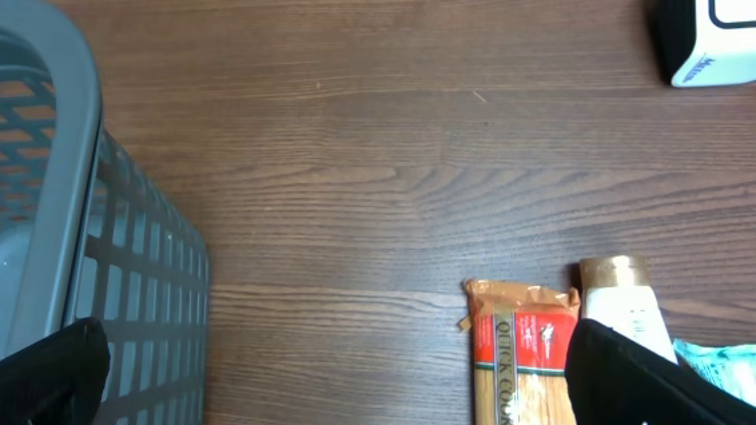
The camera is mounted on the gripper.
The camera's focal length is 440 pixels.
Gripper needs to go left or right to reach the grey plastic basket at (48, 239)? left
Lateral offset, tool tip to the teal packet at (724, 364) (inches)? 12.0 inches right
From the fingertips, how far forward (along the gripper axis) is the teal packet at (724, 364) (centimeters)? 16.9 centimeters
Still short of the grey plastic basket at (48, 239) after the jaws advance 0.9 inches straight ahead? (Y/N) Y
